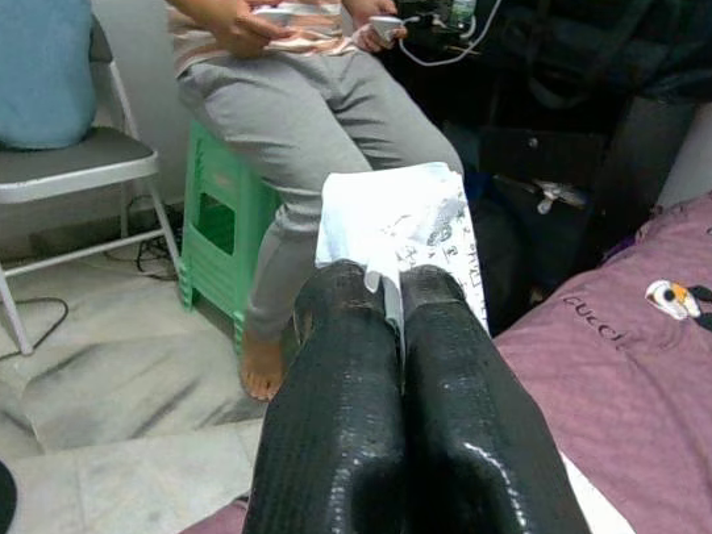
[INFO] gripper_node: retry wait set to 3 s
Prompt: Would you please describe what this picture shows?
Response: Two black gripper fingers hold a crumpled white paper-like item in a room where a person in grey trousers sits on a green stool, with a folding chair on the left and purple-pink bedding on the right.

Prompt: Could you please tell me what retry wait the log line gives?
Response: The log line gives a retry wait of 3 s.

Prompt: Depth of the spot at (192, 372) from the viewer?
Response: 116.3 cm

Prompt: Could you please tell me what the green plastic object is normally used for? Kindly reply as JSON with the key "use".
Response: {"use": "sitting on"}

Prompt: Of the two, the crumpled white wrapper seen at (400, 230) and the spot at (575, 145), which one is farther back?
Response: the spot at (575, 145)

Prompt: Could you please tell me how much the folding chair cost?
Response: I'm sorry, but I can't tell the chair's price from a photo.

Prompt: What's the range from the camera to the spot at (304, 5)?
Response: 92.9 cm

